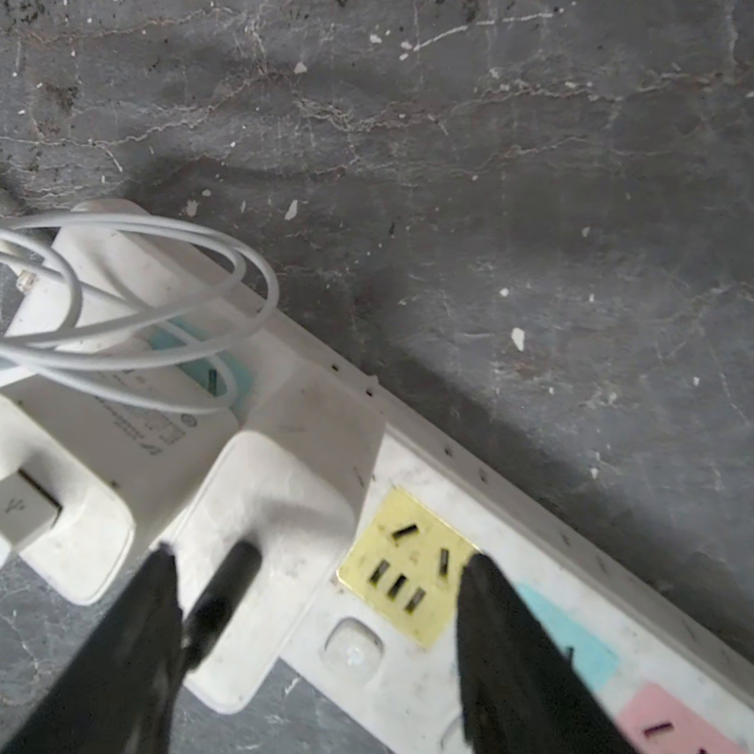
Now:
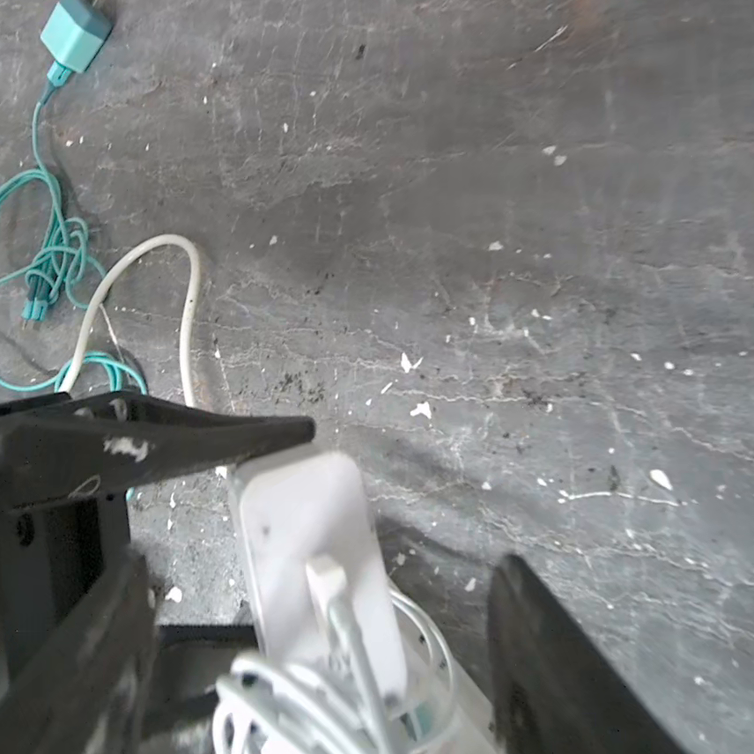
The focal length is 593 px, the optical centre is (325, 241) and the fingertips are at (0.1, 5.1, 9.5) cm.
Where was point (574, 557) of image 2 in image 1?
[426, 127]
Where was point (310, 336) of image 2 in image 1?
out of view
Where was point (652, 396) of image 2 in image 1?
out of view
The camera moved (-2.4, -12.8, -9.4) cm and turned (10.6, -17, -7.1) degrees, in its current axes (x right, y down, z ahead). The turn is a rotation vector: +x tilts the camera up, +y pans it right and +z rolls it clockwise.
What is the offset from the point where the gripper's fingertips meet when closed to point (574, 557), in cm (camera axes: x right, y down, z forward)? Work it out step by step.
Same point in image 1: (426, 127)
Lens distortion: small, but non-square pixels can throw off triangulation
Estimated depth ≈ 27.2 cm
Right of the camera ≈ 11.5 cm
Down from the camera ≈ 13.5 cm
From the fingertips = (right, down, depth) − fingertips = (11.5, 13.5, 27.2) − (0.1, 5.1, 9.5) = (11.4, 8.4, 17.7) cm
Between the fingers? no
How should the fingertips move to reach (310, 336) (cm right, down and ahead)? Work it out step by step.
Same point in image 1: out of view, so can't triangulate
Estimated depth ≈ 35.1 cm
Right of the camera ≈ -0.9 cm
Down from the camera ≈ 5.3 cm
From the fingertips = (right, down, depth) − fingertips = (-0.9, 5.3, 35.1) − (0.1, 5.1, 9.5) = (-1.0, 0.2, 25.6) cm
Between the fingers? no
